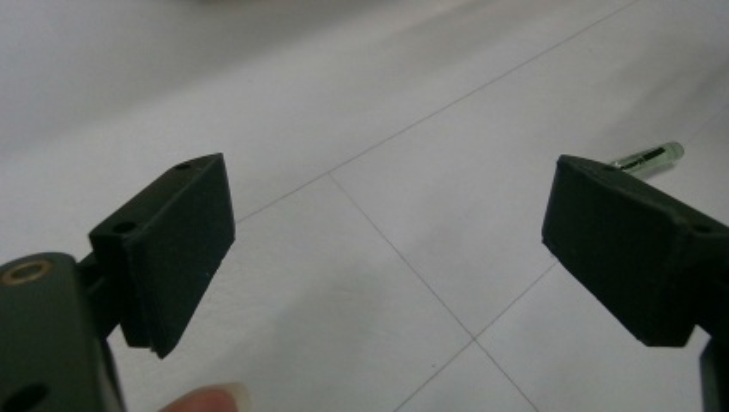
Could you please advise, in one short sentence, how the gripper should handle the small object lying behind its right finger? Grip it gently around its sides so that it doesn't crack or roll away.
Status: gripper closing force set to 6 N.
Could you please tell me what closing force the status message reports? 6 N
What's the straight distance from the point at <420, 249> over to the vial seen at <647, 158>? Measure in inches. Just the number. 4.8
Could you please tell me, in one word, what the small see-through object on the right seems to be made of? Glass
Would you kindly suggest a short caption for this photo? Gripper above a lined white surface
